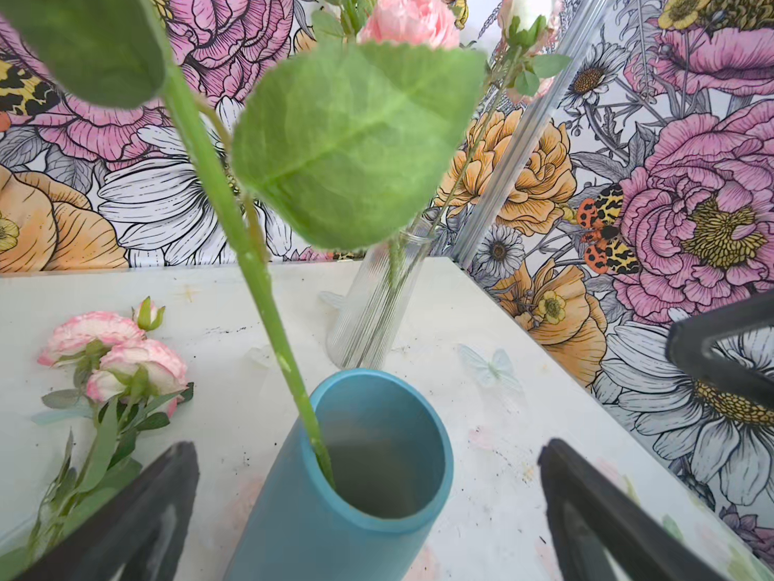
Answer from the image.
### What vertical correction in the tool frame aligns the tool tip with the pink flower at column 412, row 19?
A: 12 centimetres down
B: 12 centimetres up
B

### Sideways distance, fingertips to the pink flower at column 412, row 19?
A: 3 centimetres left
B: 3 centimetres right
B

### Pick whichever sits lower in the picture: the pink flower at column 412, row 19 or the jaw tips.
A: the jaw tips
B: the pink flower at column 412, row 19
A

